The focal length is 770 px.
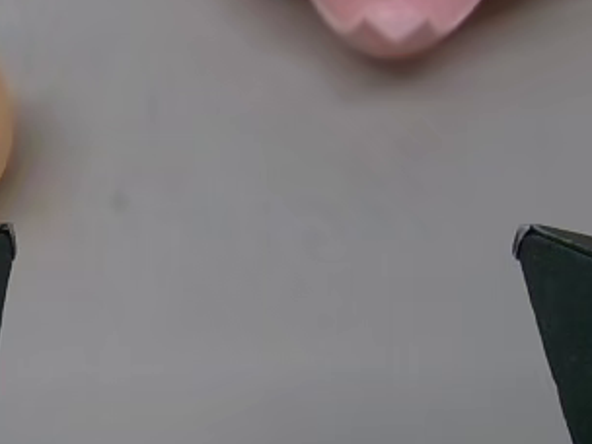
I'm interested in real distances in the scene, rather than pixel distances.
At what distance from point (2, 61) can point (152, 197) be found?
0.071m

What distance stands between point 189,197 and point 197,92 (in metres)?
0.038

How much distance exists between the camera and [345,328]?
169mm

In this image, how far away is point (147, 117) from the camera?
0.206 meters

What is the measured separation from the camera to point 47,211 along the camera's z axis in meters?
0.186

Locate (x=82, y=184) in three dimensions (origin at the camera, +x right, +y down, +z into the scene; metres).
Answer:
(-0.054, -0.010, 0.192)

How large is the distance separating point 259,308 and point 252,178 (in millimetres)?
38

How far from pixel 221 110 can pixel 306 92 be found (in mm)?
24

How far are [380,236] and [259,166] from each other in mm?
36

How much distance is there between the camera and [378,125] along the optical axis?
20.8cm

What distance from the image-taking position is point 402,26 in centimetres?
20.0

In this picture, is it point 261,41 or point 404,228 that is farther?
point 261,41

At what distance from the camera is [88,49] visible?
22.3 cm

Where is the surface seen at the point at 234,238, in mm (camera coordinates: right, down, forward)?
(-15, 4, 183)

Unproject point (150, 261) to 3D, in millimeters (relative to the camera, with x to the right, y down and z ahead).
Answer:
(-34, 9, 178)

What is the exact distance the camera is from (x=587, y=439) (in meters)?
0.093

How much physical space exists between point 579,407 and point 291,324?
0.270 ft

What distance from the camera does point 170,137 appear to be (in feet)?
0.663

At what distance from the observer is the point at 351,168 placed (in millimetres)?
198
